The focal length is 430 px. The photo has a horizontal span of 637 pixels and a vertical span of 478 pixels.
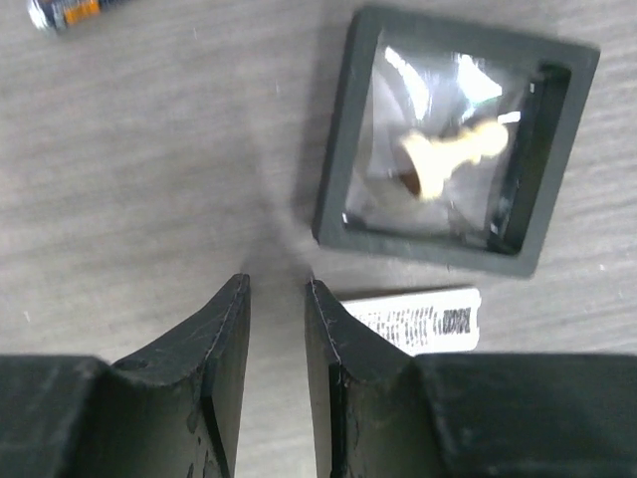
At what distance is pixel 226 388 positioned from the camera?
0.092 m

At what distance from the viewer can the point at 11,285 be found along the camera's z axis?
14.2cm

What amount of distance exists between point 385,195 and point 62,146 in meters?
0.106

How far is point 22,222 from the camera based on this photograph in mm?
138

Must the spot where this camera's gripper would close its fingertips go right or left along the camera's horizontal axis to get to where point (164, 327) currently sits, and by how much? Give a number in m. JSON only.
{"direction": "left", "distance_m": 0.041}

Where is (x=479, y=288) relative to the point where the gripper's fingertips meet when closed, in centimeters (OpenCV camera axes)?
(7.2, 0.0, 1.1)

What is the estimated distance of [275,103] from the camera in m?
0.138

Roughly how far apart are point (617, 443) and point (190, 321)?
86mm

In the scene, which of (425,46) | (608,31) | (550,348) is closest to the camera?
(425,46)

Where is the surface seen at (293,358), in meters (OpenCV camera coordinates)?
(-0.010, 0.044, 0.159)

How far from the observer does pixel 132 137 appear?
0.446 feet

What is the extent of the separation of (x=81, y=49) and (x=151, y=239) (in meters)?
0.064

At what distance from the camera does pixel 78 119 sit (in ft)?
0.436

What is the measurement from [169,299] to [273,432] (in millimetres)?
66

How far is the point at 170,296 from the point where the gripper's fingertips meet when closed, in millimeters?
38

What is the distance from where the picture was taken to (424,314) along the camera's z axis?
160 mm

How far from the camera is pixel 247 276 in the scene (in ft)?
0.483

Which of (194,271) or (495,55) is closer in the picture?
(495,55)

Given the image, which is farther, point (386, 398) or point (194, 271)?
point (194, 271)

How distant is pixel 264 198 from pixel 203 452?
9.1cm

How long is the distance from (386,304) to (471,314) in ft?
0.105

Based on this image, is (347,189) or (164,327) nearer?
(347,189)

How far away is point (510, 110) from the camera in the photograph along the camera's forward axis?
0.136 metres

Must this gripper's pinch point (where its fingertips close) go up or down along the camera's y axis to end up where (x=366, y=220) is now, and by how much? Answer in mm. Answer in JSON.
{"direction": "up", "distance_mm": 23}

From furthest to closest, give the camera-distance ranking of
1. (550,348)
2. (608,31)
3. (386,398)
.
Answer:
(550,348)
(608,31)
(386,398)

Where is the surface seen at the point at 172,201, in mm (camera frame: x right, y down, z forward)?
(-49, -13, 142)

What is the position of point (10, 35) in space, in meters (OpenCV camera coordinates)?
(-0.096, -0.063, 0.126)
